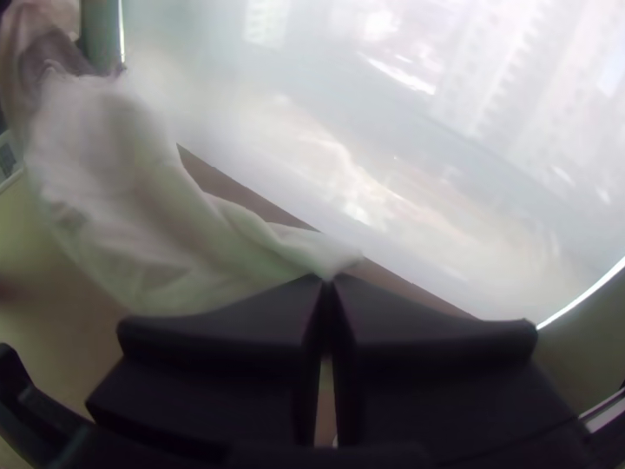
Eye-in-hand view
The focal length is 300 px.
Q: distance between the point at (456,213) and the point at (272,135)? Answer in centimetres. ~52.3 centimetres.
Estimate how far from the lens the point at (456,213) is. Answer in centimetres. ~63.9 centimetres.
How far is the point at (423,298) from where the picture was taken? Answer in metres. ~0.565 metres.
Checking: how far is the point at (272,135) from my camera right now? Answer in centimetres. ~78.6 centimetres.
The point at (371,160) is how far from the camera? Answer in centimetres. ~67.4 centimetres.
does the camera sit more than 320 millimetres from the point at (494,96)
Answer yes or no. Yes.
